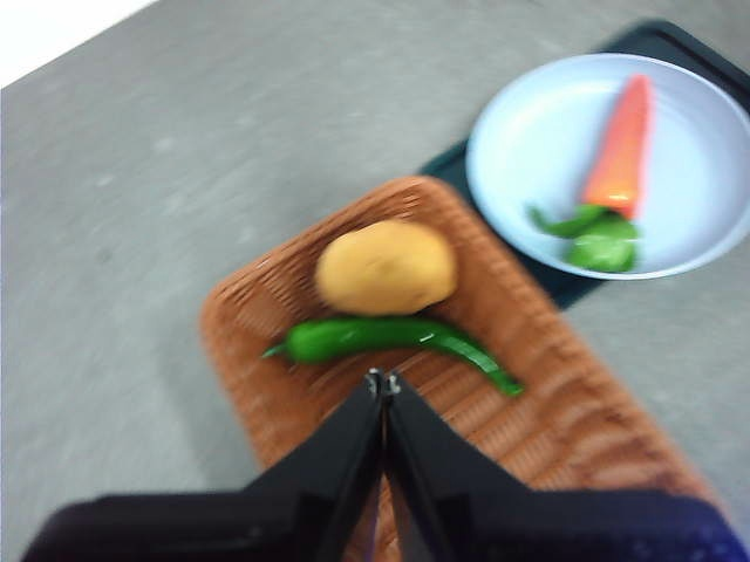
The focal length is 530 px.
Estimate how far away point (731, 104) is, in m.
0.407
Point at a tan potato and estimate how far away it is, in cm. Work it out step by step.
Pixel: (391, 266)
Endpoints: (316, 270), (454, 265)
Apparent span = √((454 − 316)² + (270 − 265)²) = 138 px
Actual span ≈ 9.4 cm
Distance from the camera = focal length × actual span ÷ apparent span = 530 × 9.4 ÷ 138 = 36.1 cm
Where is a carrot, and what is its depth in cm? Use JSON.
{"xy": [613, 186], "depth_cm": 39.1}
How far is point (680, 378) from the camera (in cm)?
35.2
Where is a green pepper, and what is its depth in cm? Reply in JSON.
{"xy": [313, 340], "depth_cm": 36.3}
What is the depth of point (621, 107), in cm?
42.9
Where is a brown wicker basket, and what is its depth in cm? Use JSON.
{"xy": [577, 432], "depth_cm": 32.4}
